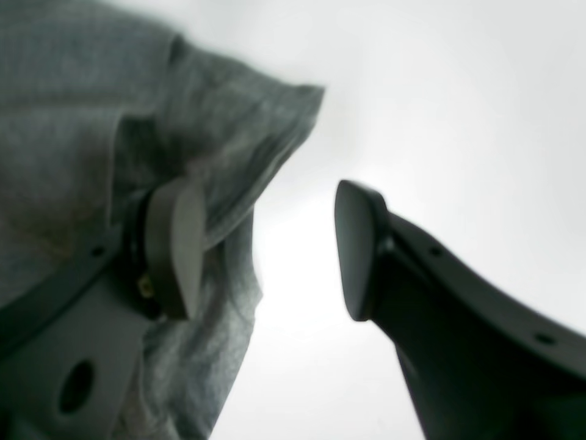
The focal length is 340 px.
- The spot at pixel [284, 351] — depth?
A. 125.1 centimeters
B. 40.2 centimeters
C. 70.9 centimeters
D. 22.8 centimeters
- D. 22.8 centimeters
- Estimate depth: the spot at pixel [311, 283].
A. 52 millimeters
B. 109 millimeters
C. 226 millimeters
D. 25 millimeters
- C. 226 millimeters
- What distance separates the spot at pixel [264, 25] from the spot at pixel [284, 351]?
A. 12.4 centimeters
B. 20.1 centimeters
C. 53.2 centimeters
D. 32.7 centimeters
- B. 20.1 centimeters
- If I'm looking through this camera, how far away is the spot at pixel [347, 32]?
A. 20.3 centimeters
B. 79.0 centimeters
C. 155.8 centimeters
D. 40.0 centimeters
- A. 20.3 centimeters
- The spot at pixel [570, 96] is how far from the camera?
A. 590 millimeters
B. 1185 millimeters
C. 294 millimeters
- C. 294 millimeters
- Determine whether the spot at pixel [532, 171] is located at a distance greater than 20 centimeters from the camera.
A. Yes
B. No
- A. Yes
